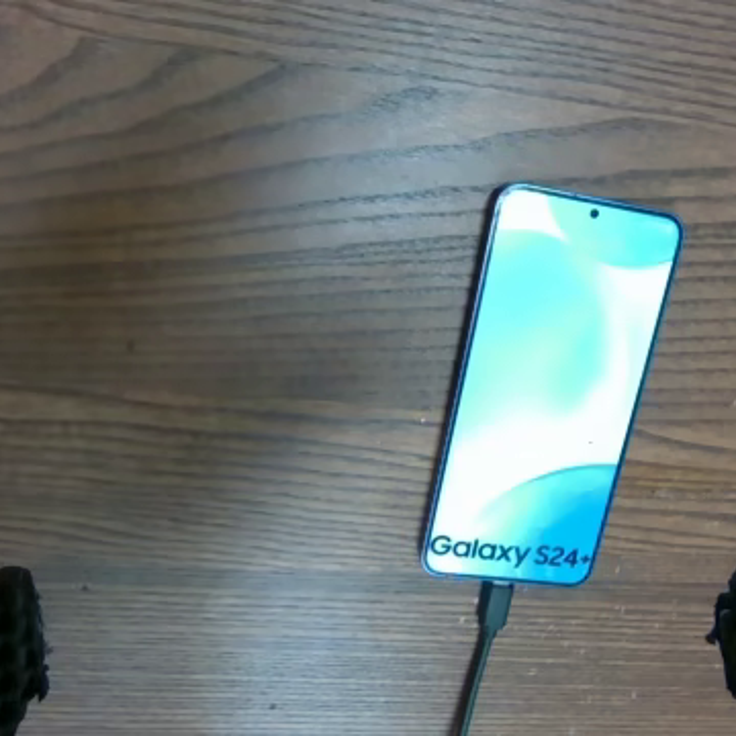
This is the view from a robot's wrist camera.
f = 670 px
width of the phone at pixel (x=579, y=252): 75 mm.
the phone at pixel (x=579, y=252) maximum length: 156 mm.
